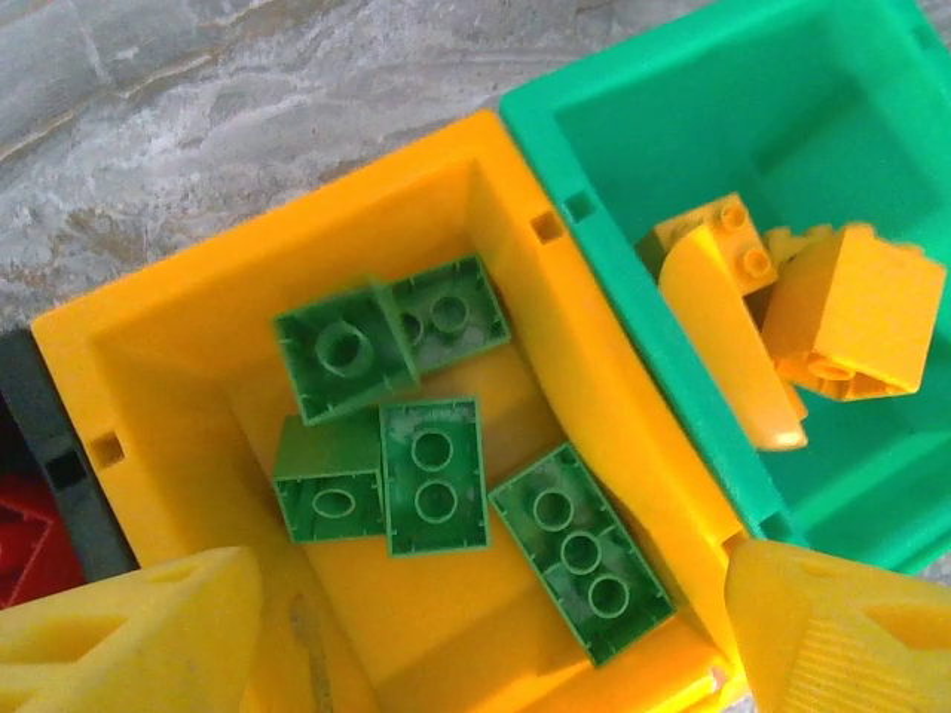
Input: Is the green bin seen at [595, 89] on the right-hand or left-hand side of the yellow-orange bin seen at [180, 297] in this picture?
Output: right
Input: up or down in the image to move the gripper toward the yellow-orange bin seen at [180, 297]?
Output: up
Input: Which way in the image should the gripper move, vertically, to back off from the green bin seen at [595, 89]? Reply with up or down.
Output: down
